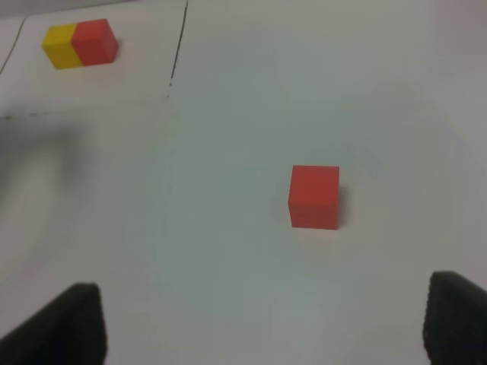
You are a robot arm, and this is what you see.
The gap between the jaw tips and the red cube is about 0.258 m.
